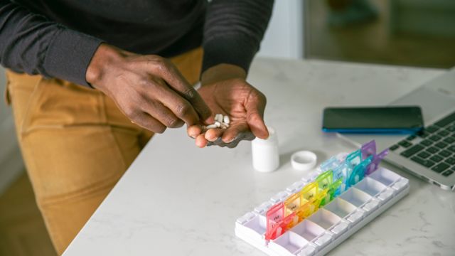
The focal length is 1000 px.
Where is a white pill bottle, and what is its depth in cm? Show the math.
Pixel: (266, 152)
Edges: (263, 171), (269, 127)
Size in pixels = sqrt((269 - 263)**2 + (171 - 127)**2) = 44 px
Actual size ~ 6.6 cm
Distance from the camera = focal length * actual size / size in pixels = 1000 * 6.6 / 44 = 150.0 cm
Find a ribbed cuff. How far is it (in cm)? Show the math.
Pixel: (70, 55)
Edges: (57, 77), (83, 33)
Size in pixels = sqrt((83 - 57)**2 + (77 - 33)**2) = 51 px
Actual size ~ 7.5 cm
Distance from the camera = focal length * actual size / size in pixels = 1000 * 7.5 / 51 = 147.1 cm
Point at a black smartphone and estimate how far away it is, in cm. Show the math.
Pixel: (373, 119)
Edges: (323, 120), (422, 119)
Size in pixels = sqrt((422 - 323)**2 + (120 - 119)**2) = 99 px
Actual size ~ 15.8 cm
Distance from the camera = focal length * actual size / size in pixels = 1000 * 15.8 / 99 = 159.6 cm
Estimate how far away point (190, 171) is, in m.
1.519
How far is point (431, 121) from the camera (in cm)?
158.6
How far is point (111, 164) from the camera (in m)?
1.714
